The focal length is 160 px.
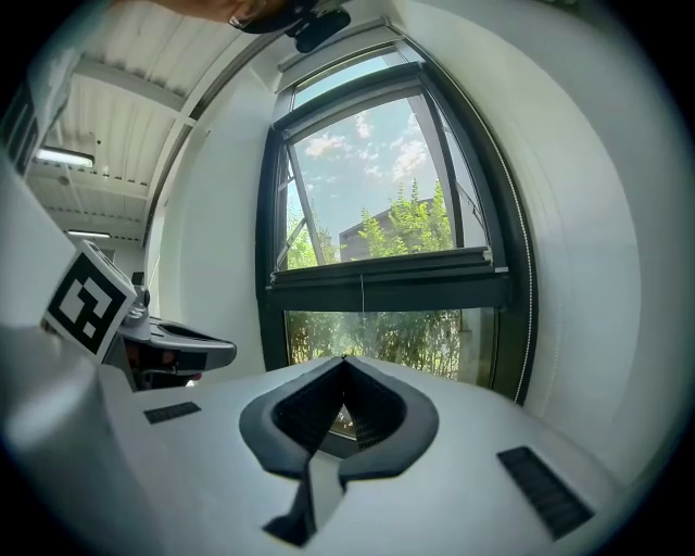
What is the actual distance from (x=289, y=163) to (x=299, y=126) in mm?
184

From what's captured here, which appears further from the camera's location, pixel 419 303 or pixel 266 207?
pixel 266 207

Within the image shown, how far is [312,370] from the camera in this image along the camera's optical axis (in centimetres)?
8.9

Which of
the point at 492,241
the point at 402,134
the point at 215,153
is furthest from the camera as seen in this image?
the point at 402,134

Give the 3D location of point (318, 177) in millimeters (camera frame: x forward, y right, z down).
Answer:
(725, -130, -476)

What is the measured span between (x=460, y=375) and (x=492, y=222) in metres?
0.52

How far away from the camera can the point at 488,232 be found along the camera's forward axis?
29.4cm

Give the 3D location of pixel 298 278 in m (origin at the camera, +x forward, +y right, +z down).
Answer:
(0.509, -0.150, 0.008)

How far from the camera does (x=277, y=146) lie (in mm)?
607

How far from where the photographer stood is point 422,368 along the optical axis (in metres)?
0.53

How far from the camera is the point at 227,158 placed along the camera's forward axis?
435 mm

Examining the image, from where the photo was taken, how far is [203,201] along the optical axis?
0.38 meters

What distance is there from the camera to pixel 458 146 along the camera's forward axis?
0.32 m

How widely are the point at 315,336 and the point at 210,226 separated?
21.35 inches

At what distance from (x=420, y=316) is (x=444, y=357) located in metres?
0.18

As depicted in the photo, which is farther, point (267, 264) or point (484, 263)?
point (267, 264)

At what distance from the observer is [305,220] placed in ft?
2.52
